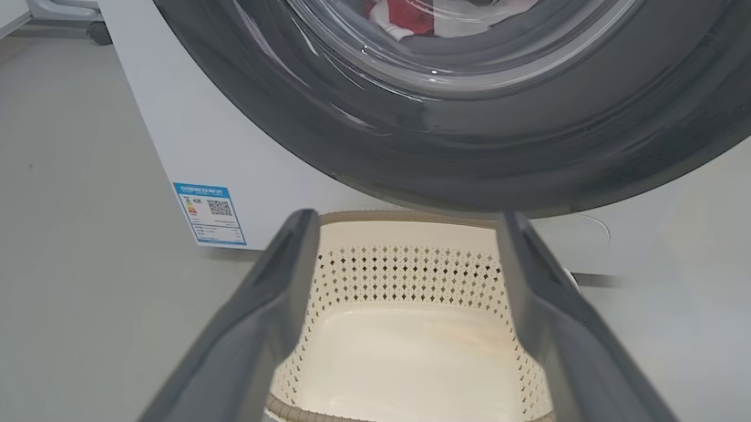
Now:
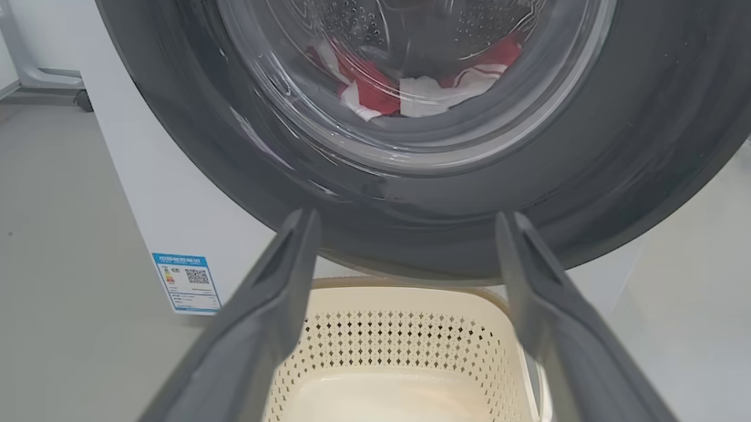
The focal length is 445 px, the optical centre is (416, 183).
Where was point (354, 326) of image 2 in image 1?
[378, 261]
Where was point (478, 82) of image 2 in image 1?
[520, 0]
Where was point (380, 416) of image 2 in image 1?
[404, 348]
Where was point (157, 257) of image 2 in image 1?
[178, 187]
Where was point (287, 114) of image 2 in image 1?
[313, 31]
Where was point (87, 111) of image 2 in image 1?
[103, 44]
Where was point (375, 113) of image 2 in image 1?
[407, 32]
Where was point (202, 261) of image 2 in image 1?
[225, 192]
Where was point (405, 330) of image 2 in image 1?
[430, 266]
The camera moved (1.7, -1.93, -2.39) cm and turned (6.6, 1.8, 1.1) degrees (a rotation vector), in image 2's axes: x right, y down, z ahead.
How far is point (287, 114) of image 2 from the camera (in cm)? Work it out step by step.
Match in image 1: (313, 31)
Lens distortion: small
With the camera's turn undone = (313, 31) rotated by (-6.6, -1.8, -1.1) degrees = (299, 87)
Parallax in y = 87 - 114 = -27 px
Pixels from centre = 87 - 183 = -96 px
Depth = (focal length × move down - pixels from centre × move ahead) / parallax = (445 × (-1.93) - (-96) × (-2.39)) / (-27) = (-858.85 - 229.44) / (-27) = -1088.29 / (-27) = 40.3 cm
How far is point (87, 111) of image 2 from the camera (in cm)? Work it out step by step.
Match in image 1: (103, 44)
Lens distortion: too large to triangulate
Estimated depth ≈ 107.8 cm
